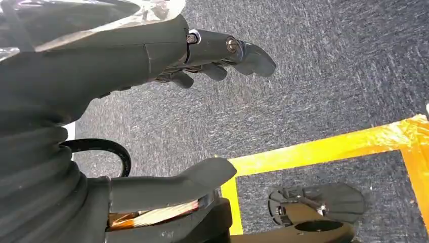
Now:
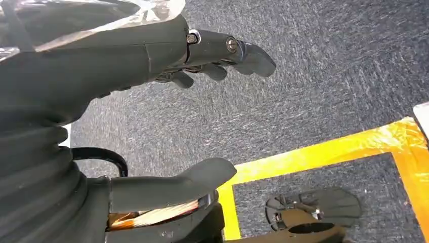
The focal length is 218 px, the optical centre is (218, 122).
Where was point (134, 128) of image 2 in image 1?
[139, 117]
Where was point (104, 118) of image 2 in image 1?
[109, 105]
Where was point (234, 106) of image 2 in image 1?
[240, 97]
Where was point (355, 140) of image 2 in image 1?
[363, 137]
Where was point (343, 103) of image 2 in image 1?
[352, 97]
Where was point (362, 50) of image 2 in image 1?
[376, 43]
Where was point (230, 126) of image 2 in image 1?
[236, 117]
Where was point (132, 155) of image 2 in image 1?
[136, 143]
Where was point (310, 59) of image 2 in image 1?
[321, 52]
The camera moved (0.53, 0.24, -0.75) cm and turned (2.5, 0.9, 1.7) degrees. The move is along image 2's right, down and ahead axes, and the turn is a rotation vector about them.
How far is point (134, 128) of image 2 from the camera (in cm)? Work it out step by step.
In image 1: (139, 117)
Lens distortion: small
With the camera's turn undone = (139, 117) rotated by (-2.5, -0.9, -1.7) degrees = (135, 129)
Disparity in x = 135 - 134 = 1 px, too small to triangulate
Estimated depth ≈ 101.7 cm
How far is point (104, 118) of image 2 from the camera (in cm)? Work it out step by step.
In image 1: (109, 105)
Lens distortion: small
With the camera's turn undone = (109, 105) rotated by (-2.5, -0.9, -1.7) degrees = (105, 118)
Disparity in x = 105 - 104 = 1 px, too small to triangulate
Estimated depth ≈ 118.0 cm
